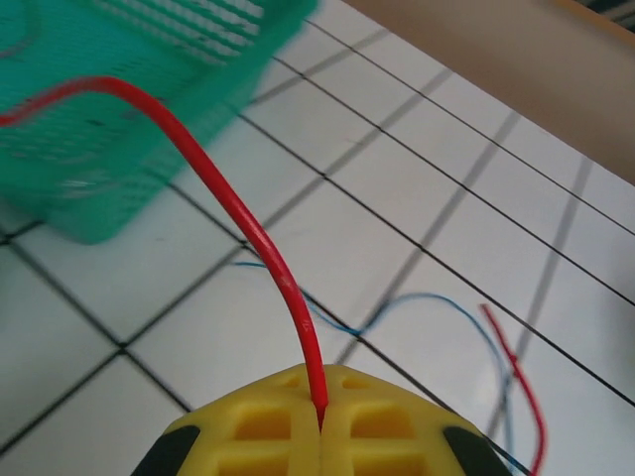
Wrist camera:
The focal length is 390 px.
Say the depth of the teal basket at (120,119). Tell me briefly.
304mm from the camera.
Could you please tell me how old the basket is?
Sorry, I can't tell from the photo.
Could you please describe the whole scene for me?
A yellow gripper is at the bottom of the view, with a red, wire-like strand curving up from it. Behind it is a white surface with a thin blue strand and another red strand lying on it. A teal plastic basket sits at the upper left, and a tan panel is visible at the upper right.
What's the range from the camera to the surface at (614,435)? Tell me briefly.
About 265mm.
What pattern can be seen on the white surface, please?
It has a grid of thin dark lines.
